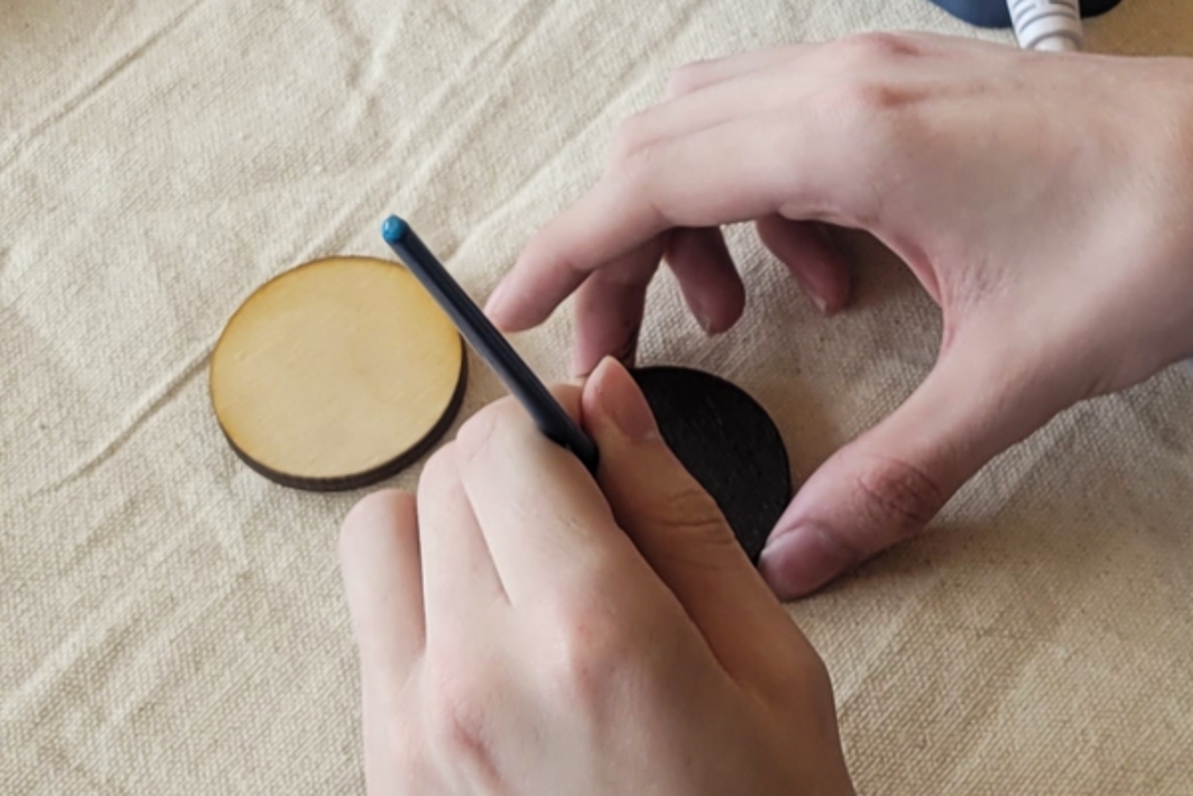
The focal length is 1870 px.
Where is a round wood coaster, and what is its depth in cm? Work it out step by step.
Position in the image: (337, 375)
Endpoints: (217, 416), (458, 333)
Apparent size = √((458 - 217)² + (416 - 333)²) = 255 px
Actual size ≈ 8.0 cm
Distance = focal length × actual size / apparent size = 1870 × 8.0 / 255 = 58.7 cm
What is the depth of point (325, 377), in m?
0.58
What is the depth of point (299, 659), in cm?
54.4
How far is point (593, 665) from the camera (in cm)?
41.7
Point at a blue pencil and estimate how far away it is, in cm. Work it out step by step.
Position in the image: (490, 343)
Endpoints: (386, 219), (595, 472)
Apparent size = √((595 - 386)² + (472 - 219)²) = 328 px
Actual size ≈ 7.7 cm
Distance = focal length × actual size / apparent size = 1870 × 7.7 / 328 = 43.9 cm
